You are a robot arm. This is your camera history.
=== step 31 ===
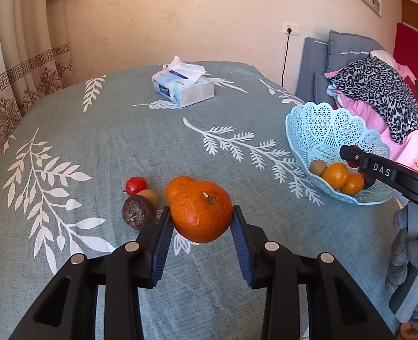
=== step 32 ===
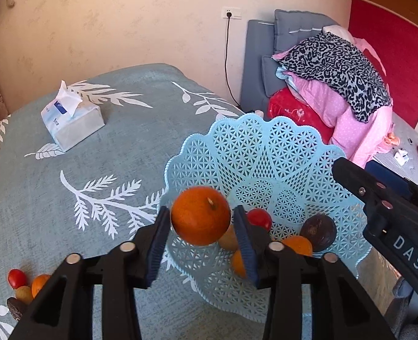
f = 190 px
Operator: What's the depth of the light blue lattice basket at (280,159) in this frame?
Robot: About 22.8 cm.
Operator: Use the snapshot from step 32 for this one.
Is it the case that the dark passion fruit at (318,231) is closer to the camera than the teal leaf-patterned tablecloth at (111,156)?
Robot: Yes.
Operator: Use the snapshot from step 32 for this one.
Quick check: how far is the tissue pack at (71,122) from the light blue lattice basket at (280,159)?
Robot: About 30.7 cm.
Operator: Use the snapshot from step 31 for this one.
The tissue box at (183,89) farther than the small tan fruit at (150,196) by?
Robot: About 14.0 cm.
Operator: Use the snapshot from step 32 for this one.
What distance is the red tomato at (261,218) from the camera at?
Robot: About 16.4 cm.
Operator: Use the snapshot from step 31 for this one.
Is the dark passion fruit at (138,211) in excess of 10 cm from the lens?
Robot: Yes.
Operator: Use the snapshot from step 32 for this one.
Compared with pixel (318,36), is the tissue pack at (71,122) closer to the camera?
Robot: Yes.
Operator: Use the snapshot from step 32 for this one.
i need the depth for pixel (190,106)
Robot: About 33.5 cm.
